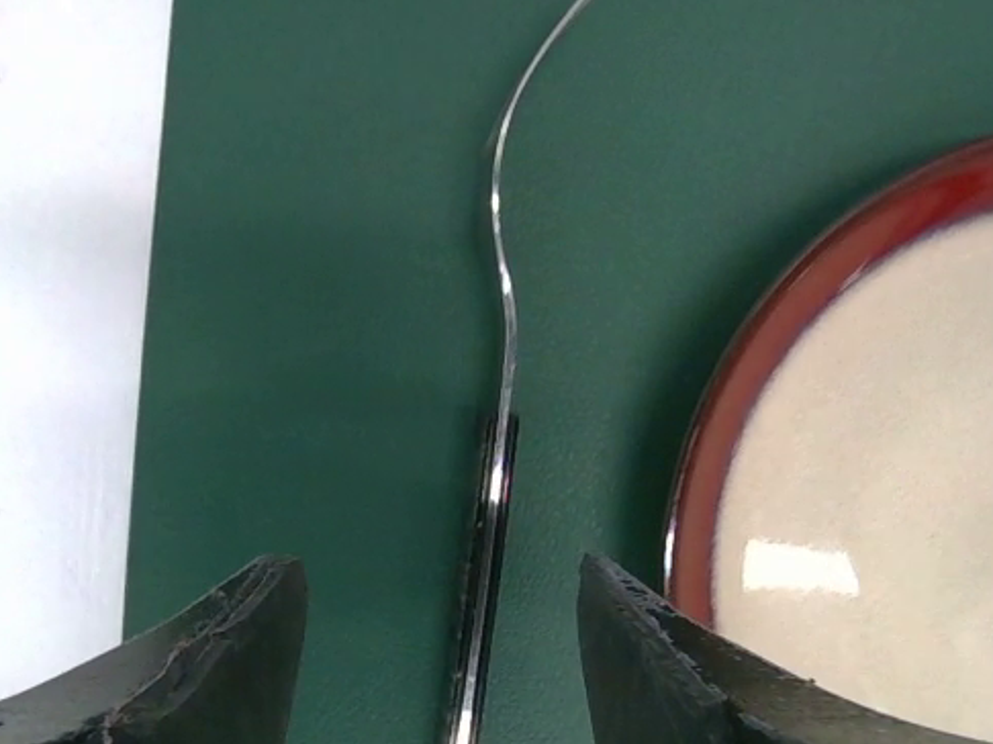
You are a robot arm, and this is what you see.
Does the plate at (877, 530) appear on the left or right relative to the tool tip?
Right.
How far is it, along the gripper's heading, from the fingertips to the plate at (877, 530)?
About 0.031m.
